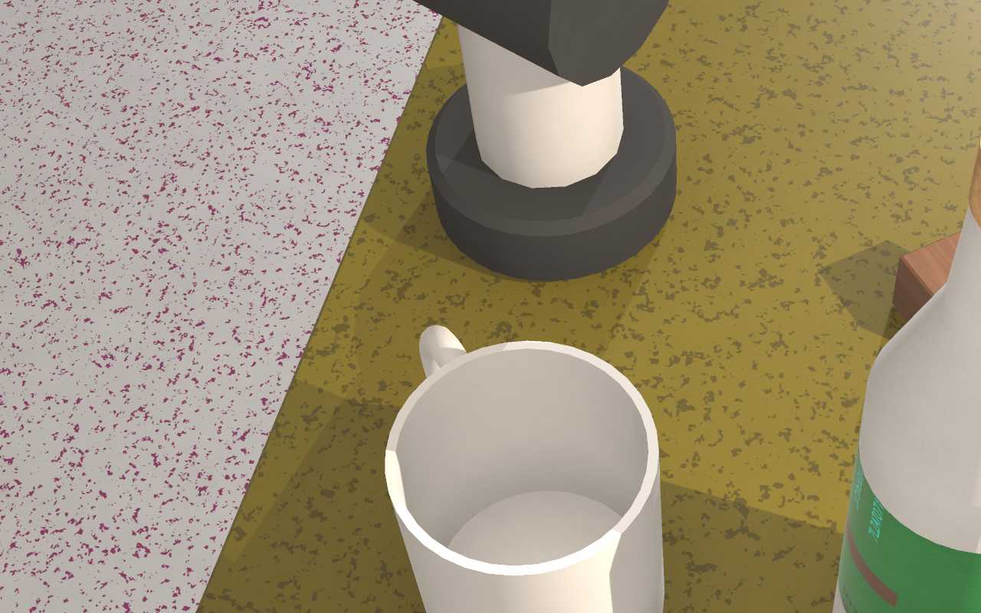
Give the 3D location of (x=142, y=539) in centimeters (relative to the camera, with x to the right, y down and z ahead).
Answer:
(-33.9, 22.6, 149.0)

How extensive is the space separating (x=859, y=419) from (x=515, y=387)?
138 millimetres

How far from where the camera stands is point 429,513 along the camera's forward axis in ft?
1.642

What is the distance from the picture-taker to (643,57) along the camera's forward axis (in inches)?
26.33

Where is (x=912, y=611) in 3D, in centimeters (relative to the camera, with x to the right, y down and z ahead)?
(11.5, 8.3, 41.9)

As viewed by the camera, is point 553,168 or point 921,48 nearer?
point 553,168

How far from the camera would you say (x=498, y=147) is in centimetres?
57.3

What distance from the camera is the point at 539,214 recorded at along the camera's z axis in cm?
57.4

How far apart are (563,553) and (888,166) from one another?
21.7 cm

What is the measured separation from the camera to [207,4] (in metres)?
1.965

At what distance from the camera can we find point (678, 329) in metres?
0.578

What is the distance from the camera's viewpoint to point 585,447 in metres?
0.507

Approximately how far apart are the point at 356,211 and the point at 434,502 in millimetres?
1237

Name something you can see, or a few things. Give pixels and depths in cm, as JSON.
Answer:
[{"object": "mug", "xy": [527, 482], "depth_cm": 53.2}]

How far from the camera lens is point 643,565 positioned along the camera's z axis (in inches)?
17.96

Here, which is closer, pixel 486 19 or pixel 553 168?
pixel 486 19

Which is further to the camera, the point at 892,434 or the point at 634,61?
the point at 634,61

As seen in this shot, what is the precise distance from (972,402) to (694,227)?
0.860ft
